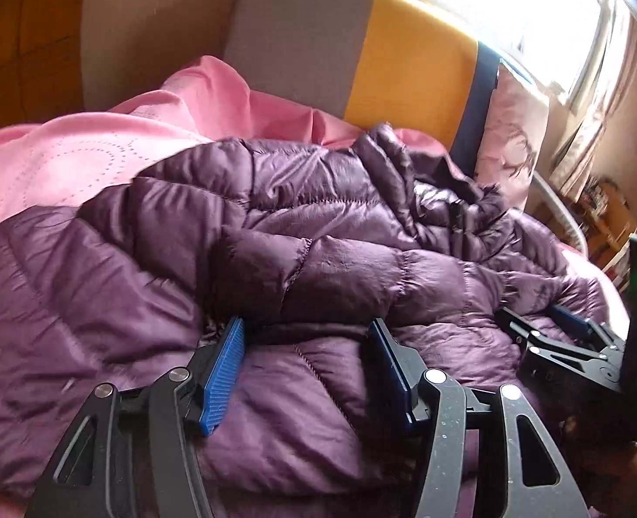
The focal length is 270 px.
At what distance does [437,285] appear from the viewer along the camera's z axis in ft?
0.414

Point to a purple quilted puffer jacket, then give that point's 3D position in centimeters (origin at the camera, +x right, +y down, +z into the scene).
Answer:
[307,246], at (-0.5, -0.6, 12.5)

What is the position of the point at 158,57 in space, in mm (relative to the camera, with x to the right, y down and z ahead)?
(-493, -634, 558)

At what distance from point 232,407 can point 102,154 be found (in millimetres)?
253

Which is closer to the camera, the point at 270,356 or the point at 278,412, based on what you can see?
the point at 278,412

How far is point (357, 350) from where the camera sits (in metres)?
0.106

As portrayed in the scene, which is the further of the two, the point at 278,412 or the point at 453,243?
the point at 453,243

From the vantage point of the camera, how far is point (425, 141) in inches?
26.88

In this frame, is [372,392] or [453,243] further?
[453,243]

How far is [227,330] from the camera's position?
0.319 feet

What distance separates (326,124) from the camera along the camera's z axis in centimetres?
65.8

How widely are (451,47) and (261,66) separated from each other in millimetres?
581

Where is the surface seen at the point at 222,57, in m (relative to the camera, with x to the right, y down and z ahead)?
(-0.255, -0.551, 0.555)

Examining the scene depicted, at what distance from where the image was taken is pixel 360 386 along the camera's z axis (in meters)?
0.089

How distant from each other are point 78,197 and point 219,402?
0.193 metres

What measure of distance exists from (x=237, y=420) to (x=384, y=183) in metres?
0.171

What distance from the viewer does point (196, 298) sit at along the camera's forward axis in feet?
0.367

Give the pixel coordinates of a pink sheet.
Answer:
(67, 162)

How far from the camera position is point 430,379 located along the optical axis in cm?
7.0
